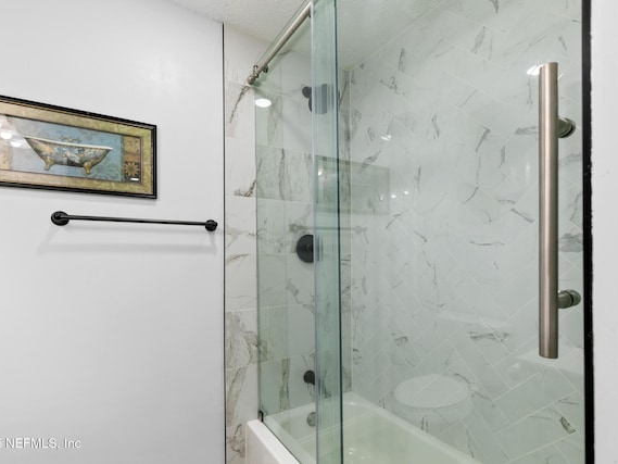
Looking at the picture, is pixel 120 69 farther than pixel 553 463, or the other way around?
pixel 120 69

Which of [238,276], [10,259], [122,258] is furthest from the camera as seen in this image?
[238,276]

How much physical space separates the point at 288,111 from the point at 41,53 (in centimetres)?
84

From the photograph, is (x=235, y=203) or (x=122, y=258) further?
(x=235, y=203)

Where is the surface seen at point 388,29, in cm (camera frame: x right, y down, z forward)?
(26, -67, 107)

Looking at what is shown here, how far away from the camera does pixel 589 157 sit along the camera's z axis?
1.51 ft

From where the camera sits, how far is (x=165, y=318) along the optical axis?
1.25 meters

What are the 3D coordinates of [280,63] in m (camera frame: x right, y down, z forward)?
(-0.11, -0.68, 1.30)

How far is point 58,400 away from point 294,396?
796mm

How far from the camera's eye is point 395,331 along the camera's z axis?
48.0 inches

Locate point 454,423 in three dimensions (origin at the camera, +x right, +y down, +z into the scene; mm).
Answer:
(485, 637, 1077)

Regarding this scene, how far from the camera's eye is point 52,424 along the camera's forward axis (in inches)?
41.3

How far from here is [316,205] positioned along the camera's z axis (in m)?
0.96

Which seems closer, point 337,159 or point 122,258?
point 337,159

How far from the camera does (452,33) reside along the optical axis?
38.8 inches

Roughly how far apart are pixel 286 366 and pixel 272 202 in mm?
686

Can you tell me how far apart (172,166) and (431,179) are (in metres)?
0.98

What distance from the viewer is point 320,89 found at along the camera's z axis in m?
0.98

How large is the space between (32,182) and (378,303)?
1.26 m

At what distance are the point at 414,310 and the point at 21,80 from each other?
152 centimetres

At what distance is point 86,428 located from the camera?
1096 millimetres

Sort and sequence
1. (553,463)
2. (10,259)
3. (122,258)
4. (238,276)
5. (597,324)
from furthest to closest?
(238,276)
(122,258)
(10,259)
(553,463)
(597,324)

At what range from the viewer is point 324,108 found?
965mm
